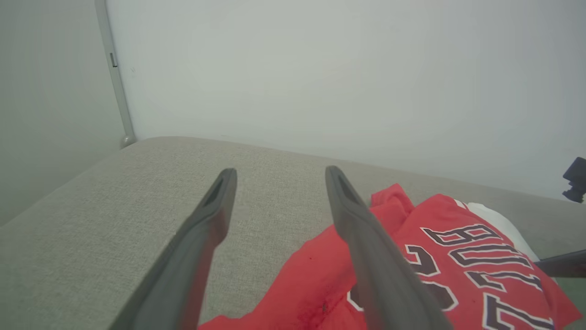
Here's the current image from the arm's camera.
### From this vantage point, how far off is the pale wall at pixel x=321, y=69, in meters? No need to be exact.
Close to 0.52 m.

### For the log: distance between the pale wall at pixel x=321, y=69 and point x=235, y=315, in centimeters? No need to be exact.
About 49 cm.

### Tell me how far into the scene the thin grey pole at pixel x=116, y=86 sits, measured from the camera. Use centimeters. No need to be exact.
57 cm, roughly.

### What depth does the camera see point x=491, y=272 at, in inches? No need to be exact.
It's roughly 7 in from the lens.

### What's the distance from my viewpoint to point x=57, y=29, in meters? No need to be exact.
Point x=57, y=29 sits about 0.41 m away.

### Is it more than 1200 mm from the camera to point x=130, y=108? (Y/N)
N

